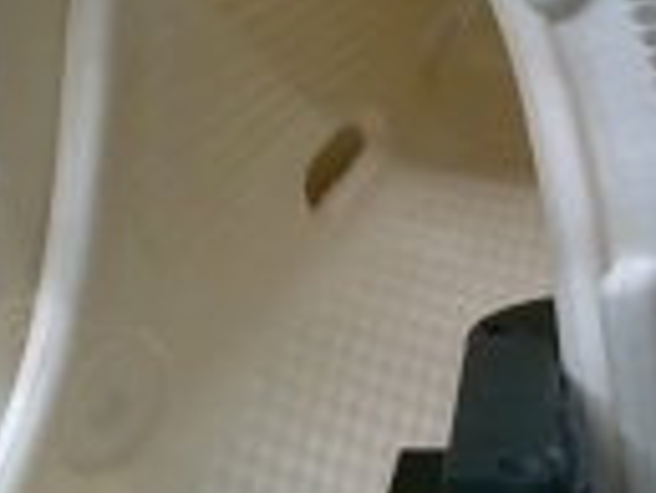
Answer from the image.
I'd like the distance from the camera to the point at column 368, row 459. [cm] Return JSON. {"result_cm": 16.9}
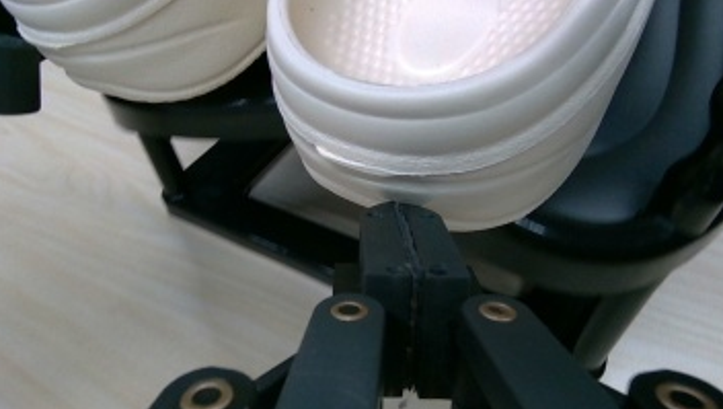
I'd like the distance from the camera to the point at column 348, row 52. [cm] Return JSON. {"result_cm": 13.0}
